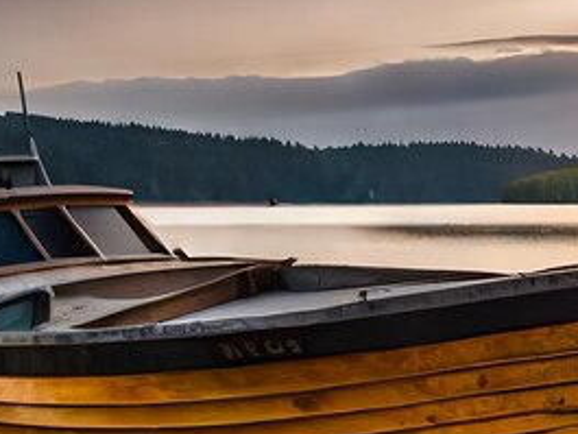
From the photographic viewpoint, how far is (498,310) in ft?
20.5

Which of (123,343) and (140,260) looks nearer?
(123,343)

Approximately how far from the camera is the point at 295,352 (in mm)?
6619

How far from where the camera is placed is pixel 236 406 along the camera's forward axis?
6989 mm

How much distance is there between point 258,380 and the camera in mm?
6823

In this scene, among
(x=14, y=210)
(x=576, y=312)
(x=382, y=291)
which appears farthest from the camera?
(x=14, y=210)

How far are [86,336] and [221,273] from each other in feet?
10.5

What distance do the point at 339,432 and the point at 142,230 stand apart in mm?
5191

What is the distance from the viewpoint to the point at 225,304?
391 inches

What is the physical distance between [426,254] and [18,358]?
2843 inches

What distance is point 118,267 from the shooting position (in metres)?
10.7

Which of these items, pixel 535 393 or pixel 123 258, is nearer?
pixel 535 393

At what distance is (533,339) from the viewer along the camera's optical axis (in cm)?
626

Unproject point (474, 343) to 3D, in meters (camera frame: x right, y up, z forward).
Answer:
(0.92, -0.63, 6.31)

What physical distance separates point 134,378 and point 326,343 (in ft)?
4.40

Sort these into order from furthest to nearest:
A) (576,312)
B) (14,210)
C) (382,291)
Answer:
(14,210)
(382,291)
(576,312)

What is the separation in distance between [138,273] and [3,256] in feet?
3.91

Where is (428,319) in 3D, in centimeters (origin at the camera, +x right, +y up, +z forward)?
(70, -51, 634)

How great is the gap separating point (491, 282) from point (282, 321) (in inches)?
44.1

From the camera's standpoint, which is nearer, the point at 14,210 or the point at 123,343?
the point at 123,343

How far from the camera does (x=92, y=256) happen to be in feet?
35.8

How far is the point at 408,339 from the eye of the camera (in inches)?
252

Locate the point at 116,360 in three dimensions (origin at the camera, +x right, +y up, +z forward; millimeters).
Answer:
(-982, -823, 7333)
